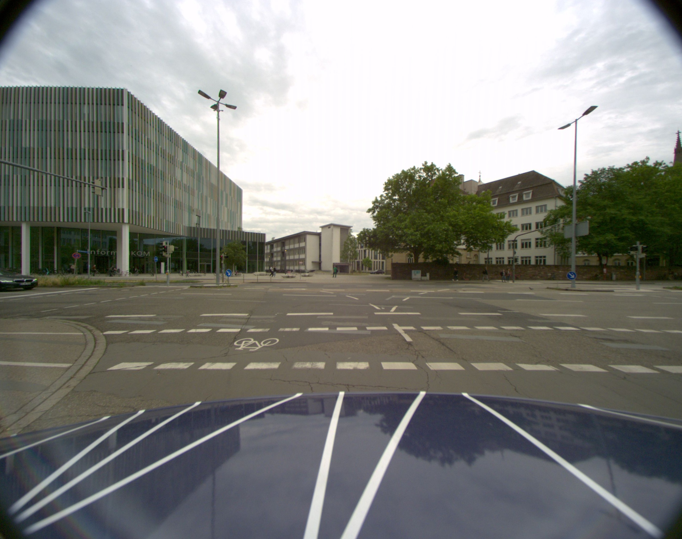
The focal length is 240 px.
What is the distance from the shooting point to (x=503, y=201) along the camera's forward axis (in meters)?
50.9

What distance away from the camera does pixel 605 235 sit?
31.7 m

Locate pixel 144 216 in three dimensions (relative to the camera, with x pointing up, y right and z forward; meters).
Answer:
(9.04, -32.20, 39.02)

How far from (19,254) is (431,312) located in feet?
215

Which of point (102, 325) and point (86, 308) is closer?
point (102, 325)

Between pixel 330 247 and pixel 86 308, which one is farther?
pixel 330 247

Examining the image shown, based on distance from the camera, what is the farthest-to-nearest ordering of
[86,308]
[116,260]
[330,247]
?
[330,247] > [116,260] > [86,308]

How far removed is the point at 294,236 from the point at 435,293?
6164cm

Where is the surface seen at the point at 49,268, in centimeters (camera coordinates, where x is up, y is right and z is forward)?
(63, -4379, 3576)

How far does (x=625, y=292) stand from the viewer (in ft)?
47.9

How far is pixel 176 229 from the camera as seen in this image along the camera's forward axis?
153 feet

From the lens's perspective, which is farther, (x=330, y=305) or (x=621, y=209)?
(x=621, y=209)

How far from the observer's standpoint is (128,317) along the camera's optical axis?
8.22 metres

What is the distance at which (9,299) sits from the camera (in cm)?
1232

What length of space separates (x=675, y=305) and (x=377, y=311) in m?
13.1

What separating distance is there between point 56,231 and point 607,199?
95.6 m

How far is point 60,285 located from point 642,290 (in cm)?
3916

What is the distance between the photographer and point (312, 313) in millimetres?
8598

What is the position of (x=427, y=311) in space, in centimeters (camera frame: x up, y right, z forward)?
(-141, 305, 852)

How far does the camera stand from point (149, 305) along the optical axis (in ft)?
34.7

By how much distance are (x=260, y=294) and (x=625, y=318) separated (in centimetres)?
1515

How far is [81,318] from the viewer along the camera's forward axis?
824cm

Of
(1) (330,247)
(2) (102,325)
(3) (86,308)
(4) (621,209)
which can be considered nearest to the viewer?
(2) (102,325)
